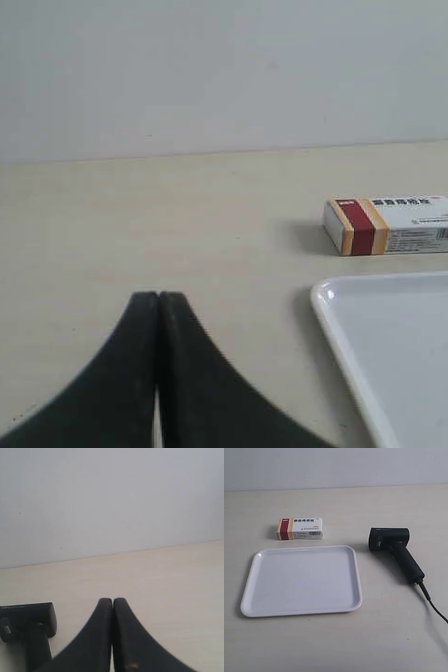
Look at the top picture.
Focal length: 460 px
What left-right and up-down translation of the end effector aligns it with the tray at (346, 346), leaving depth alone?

right: 14.1 cm, down: 15.3 cm

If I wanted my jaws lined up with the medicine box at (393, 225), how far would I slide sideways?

right: 22.0 cm

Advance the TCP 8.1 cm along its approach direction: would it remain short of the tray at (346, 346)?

yes

